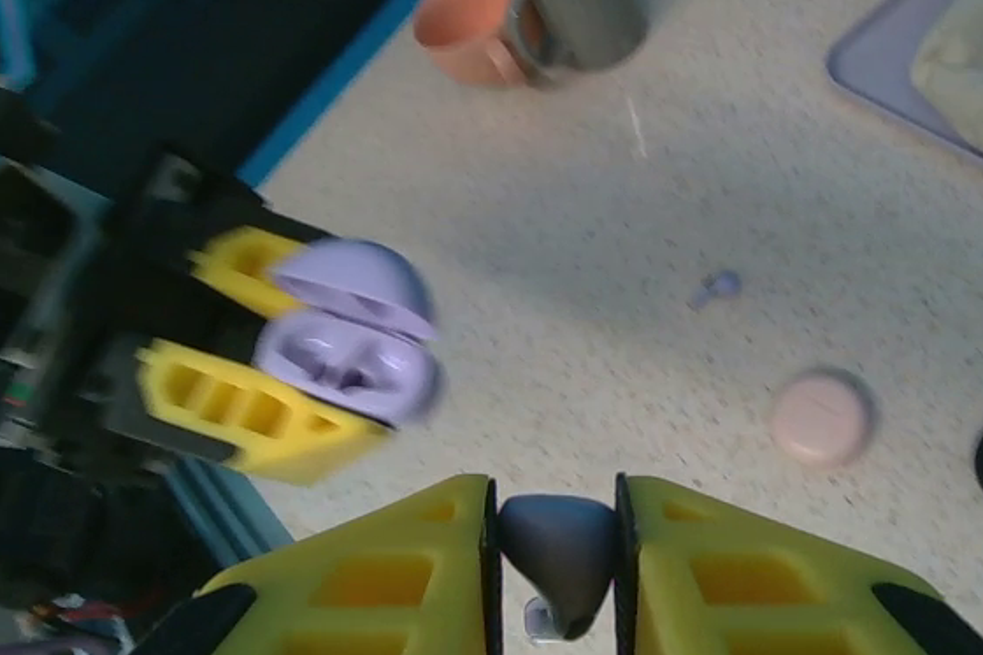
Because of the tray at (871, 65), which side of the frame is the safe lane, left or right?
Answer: left
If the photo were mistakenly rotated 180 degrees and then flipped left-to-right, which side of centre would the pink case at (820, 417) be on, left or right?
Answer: right
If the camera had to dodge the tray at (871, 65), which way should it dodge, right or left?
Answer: left
